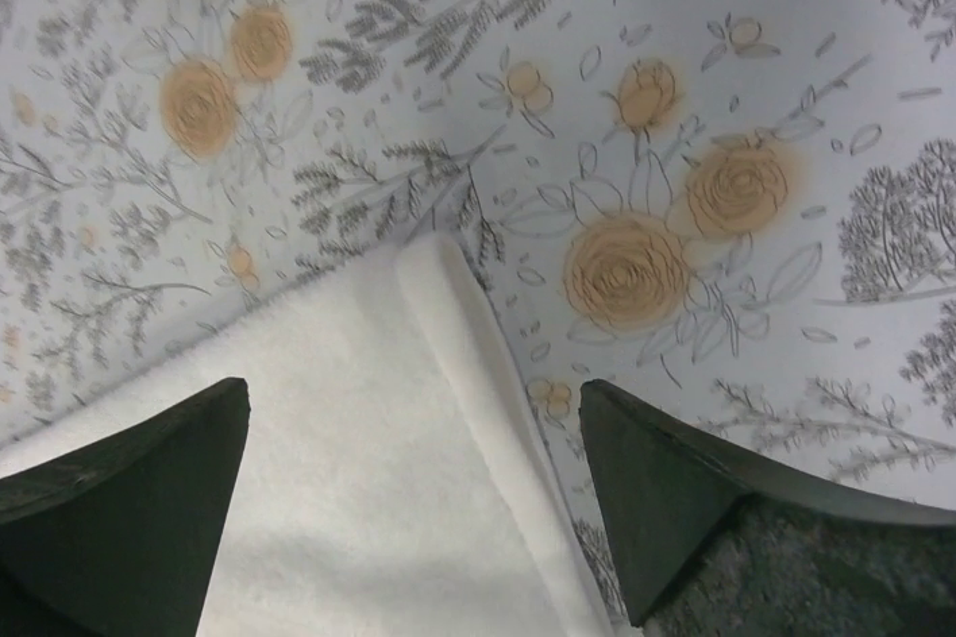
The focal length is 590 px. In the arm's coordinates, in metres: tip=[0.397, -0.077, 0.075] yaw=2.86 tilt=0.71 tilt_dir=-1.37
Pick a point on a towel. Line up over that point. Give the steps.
Towel: at (400, 536)
Spot straight below the gripper: (490, 318)
Gap right in the picture ≈ -0.037 m
Gap up in the picture ≈ -0.101 m
Picture right, in the arm's axes = (cos(yaw), sin(yaw)) = (cos(2.86), sin(2.86)) = (-0.961, 0.278)
Picture up, in the arm's axes = (-sin(yaw), cos(yaw)) = (-0.278, -0.961)
Move = gap right · picture right + gap up · picture up = -0.037 · (-0.961, 0.278) + (-0.101) · (-0.278, -0.961) = (0.064, 0.087) m
New position = tip + move = (0.397, -0.077) + (0.064, 0.087) = (0.461, 0.010) m
Distance to move = √(0.064² + 0.087²) = 0.108 m
Already lined up (within 0.02 m)? 0.108 ≥ 0.02, so no
